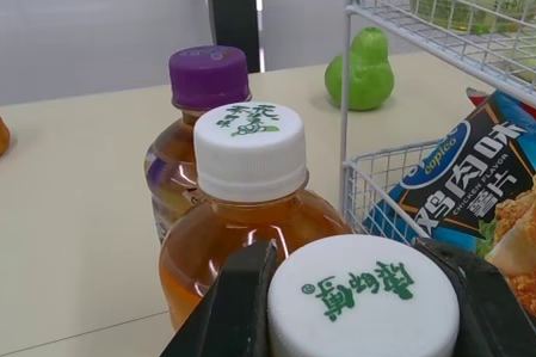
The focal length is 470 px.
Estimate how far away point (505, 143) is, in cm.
23.2
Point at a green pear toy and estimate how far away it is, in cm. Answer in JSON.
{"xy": [371, 78], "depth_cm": 49.8}
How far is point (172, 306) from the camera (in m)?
0.14
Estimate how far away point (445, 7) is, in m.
0.20
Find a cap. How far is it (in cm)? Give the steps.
Location: (364, 311)
Endpoints: (270, 338), (455, 338)
Size in pixels = 455 − 270 = 185 px
Physical size ≈ 2.8 cm
Distance from the camera = focal length × physical size / size in pixels = 470 × 2.8 / 185 = 7.1 cm
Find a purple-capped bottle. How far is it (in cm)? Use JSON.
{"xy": [207, 74], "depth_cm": 17.1}
